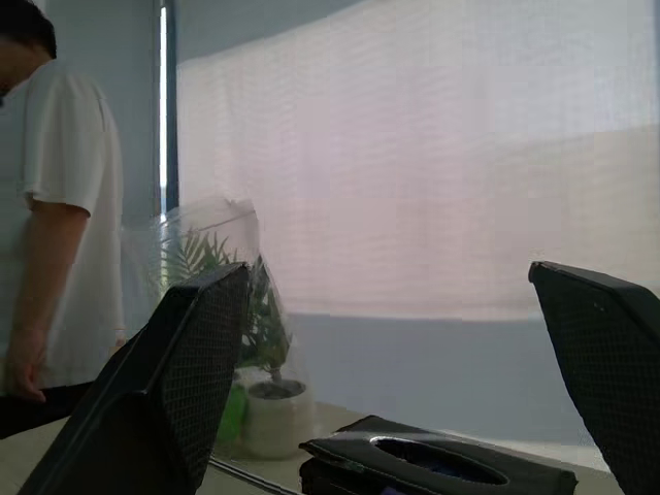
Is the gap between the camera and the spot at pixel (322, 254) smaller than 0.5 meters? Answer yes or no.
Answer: no
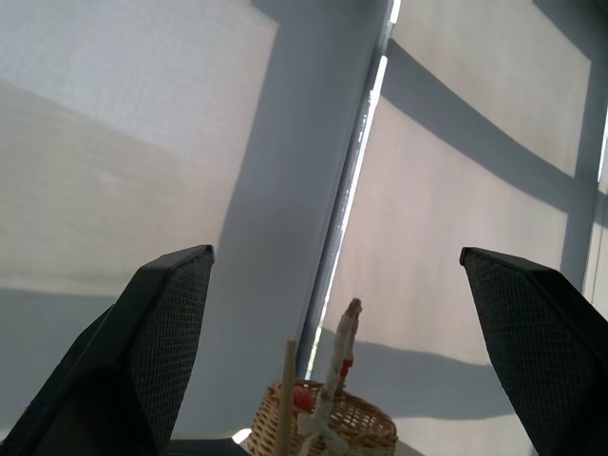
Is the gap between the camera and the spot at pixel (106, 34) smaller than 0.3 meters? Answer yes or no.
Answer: no
